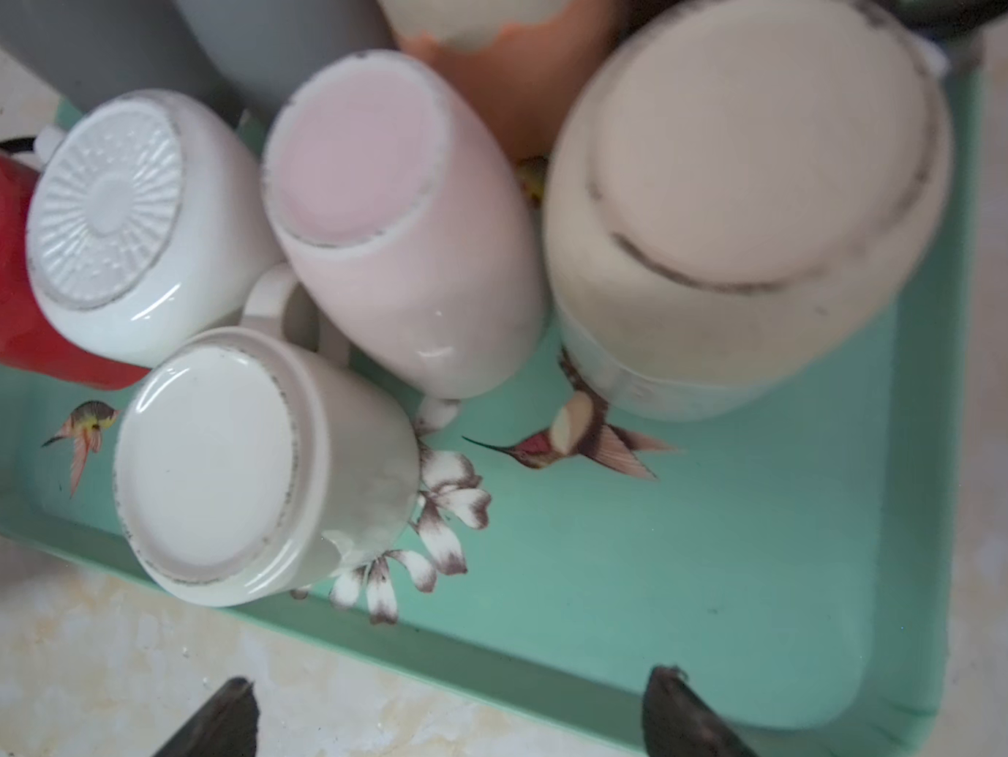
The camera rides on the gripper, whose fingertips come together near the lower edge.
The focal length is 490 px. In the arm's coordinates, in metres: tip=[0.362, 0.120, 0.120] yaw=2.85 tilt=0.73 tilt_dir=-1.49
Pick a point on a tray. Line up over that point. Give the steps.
Tray: pixel (762, 569)
Going straight down, the gripper lands at: (536, 615)
Error right in the picture ≈ 0.082 m
Error up in the picture ≈ 0.018 m
Picture right, in the arm's axes = (cos(yaw), sin(yaw)) = (cos(2.85), sin(2.85)) = (-0.958, 0.287)
Picture up, in the arm's axes = (-sin(yaw), cos(yaw)) = (-0.287, -0.958)
Move = error right · picture right + error up · picture up = 0.082 · (-0.958, 0.287) + 0.018 · (-0.287, -0.958) = (-0.084, 0.006) m
Goal = tip + move = (0.362, 0.120) + (-0.084, 0.006) = (0.278, 0.126) m
Length of the move = √((-0.084)² + 0.006²) = 0.084 m
Lined up before the move (within 0.02 m)? 0.084 ≥ 0.02, so no
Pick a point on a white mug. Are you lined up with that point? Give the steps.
White mug: pixel (265, 462)
Going straight down, the gripper lands at: (536, 615)
Error right in the picture ≈ -0.066 m
Error up in the picture ≈ 0.048 m
Picture right, in the arm's axes = (cos(yaw), sin(yaw)) = (cos(2.85), sin(2.85)) = (-0.958, 0.287)
Picture up, in the arm's axes = (-sin(yaw), cos(yaw)) = (-0.287, -0.958)
Move = error right · picture right + error up · picture up = -0.066 · (-0.958, 0.287) + 0.048 · (-0.287, -0.958) = (0.049, -0.065) m
Goal = tip + move = (0.362, 0.120) + (0.049, -0.065) = (0.411, 0.055) m
Length of the move = √(0.049² + (-0.065)²) = 0.081 m
Lined up (within 0.02 m)? 0.081 ≥ 0.02, so no
